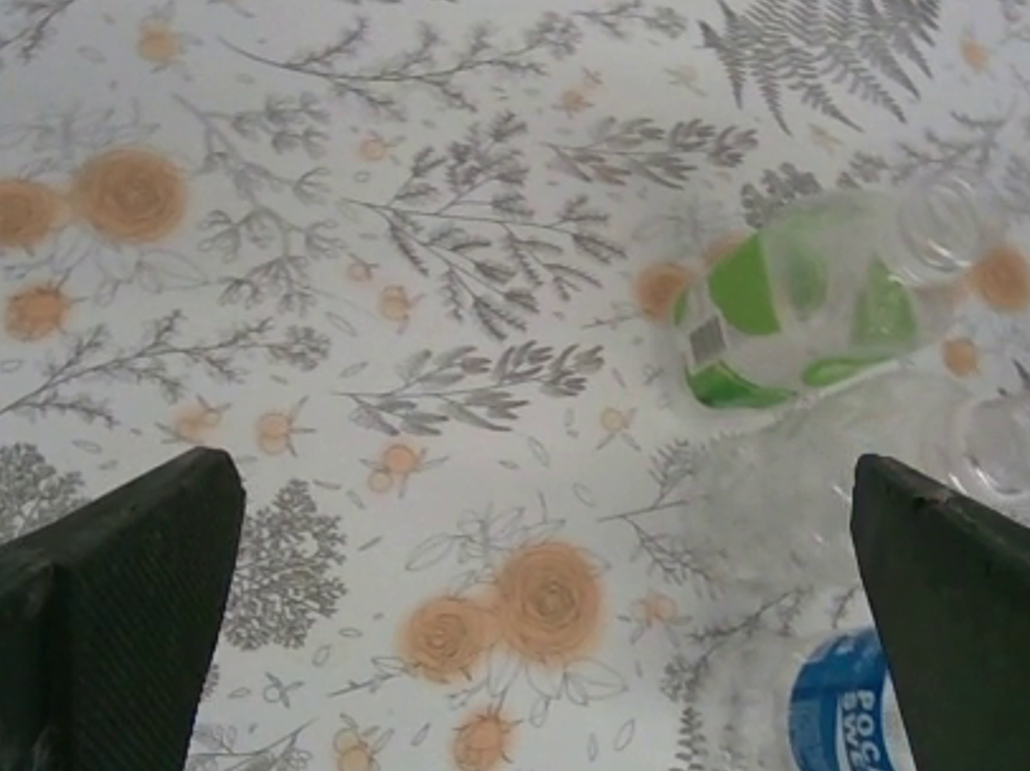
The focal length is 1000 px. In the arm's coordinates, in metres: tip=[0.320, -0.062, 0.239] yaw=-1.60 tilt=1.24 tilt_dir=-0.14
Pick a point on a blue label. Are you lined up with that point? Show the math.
Blue label: at (843, 751)
Where the gripper would land if lowered straight down: (354, 613)
Offset right in the image ≈ 0.138 m
Offset up in the image ≈ -0.044 m
Image right, in the arm's axes = (cos(yaw), sin(yaw)) = (cos(-1.60), sin(-1.60)) = (-0.029, -1.000)
Image up, in the arm's axes = (-sin(yaw), cos(yaw)) = (1.000, -0.029)
Move = offset right × image right + offset up × image up = 0.138 × (-0.029, -1.000) + (-0.044) × (1.000, -0.029) = (-0.048, -0.137) m
Goal = tip + move = (0.320, -0.062) + (-0.048, -0.137) = (0.272, -0.199) m
Distance to move = √((-0.048)² + (-0.137)²) = 0.145 m
Lined up (within 0.02 m)? 0.145 ≥ 0.02, so no
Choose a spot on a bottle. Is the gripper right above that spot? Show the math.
Bottle: at (843, 282)
Where the gripper would land if lowered straight down: (354, 613)
Offset right in the image ≈ 0.132 m
Offset up in the image ≈ 0.096 m
Image right, in the arm's axes = (cos(yaw), sin(yaw)) = (cos(-1.60), sin(-1.60)) = (-0.029, -1.000)
Image up, in the arm's axes = (-sin(yaw), cos(yaw)) = (1.000, -0.029)
Move = offset right × image right + offset up × image up = 0.132 × (-0.029, -1.000) + 0.096 × (1.000, -0.029) = (0.092, -0.135) m
Goal = tip + move = (0.320, -0.062) + (0.092, -0.135) = (0.412, -0.197) m
Distance to move = √(0.092² + (-0.135)²) = 0.163 m
Lined up (within 0.02 m)? 0.163 ≥ 0.02, so no
